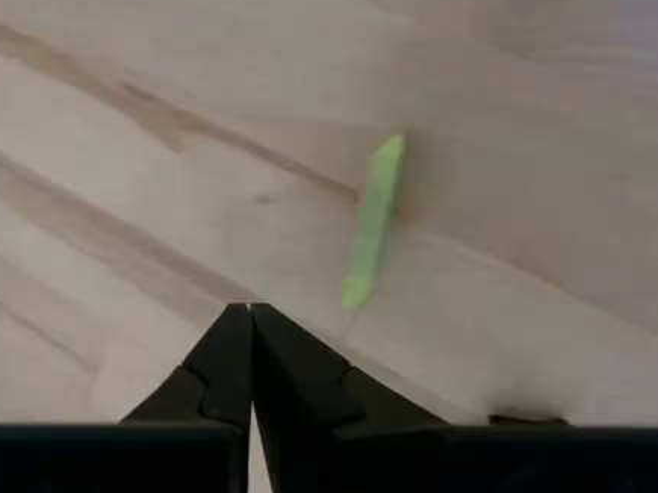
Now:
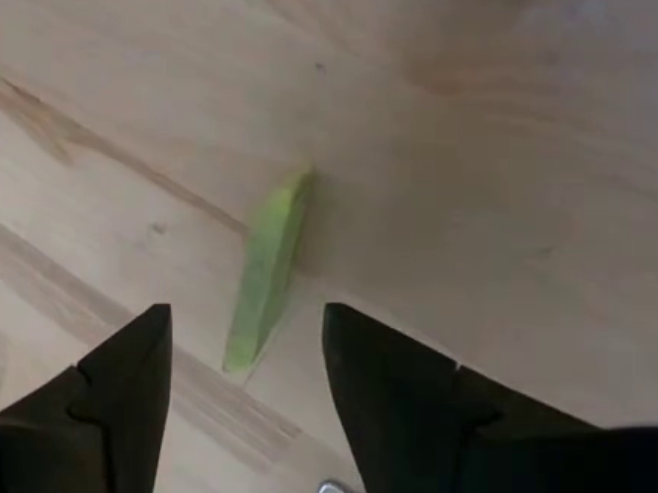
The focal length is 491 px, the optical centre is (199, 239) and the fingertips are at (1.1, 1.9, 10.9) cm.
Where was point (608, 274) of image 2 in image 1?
out of view
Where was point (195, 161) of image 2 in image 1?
[299, 135]
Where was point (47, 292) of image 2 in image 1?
[150, 272]
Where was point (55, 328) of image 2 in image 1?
[156, 307]
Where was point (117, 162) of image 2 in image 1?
[225, 144]
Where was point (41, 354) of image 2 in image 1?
[140, 334]
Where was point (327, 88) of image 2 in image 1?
[418, 62]
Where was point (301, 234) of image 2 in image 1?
[398, 188]
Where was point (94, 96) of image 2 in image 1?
[206, 87]
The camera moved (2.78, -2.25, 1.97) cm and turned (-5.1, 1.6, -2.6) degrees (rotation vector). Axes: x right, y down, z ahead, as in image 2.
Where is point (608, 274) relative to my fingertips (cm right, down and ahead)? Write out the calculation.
In image 1: out of view, so can't triangulate
Depth by eye ≈ 9.0 cm
Right of the camera = (x − centre x) × depth ÷ focal length = (608 − 199) × 9.0 ÷ 491 = 7.5 cm
Down from the camera = (y − centre y) × depth ÷ focal length = (274 − 239) × 9.0 ÷ 491 = 0.6 cm
Offset = (right, down, depth) − fingertips = (7.5, 0.6, 9.0) − (1.1, 1.9, 10.9) = (6.4, -1.3, -1.9) cm
Would the fingertips close on that exact spot? no
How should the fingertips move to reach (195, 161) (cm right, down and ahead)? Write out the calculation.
In image 1: (299, 135)
Lens distortion: small
Without the rotation = (299, 135) rotated by (5.1, -1.6, 2.6) degrees = (293, 94)
Parallax in x = 293 − 195 = 98 px
Pixels from centre = 293 − 199 = 94 px
Depth = (focal length × move right − pixels from centre × move ahead) ÷ parallax = (491 × 2.78 − 94 × 1.97) ÷ 98 = (1364.98 − 185.18) ÷ 98 = 1179.8 ÷ 98 = 12.0 cm
Right of the camera = (x − centre x) × depth ÷ focal length = (195 − 199) × 12.0 ÷ 491 = -0.1 cm
Down from the camera = (y − centre y) × depth ÷ focal length = (161 − 239) × 12.0 ÷ 491 = -1.9 cm
Offset = (right, down, depth) − fingertips = (-0.1, -1.9, 12.0) − (1.1, 1.9, 10.9) = (-1.2, -3.8, 1.1) cm
Would the fingertips close on that exact spot? no
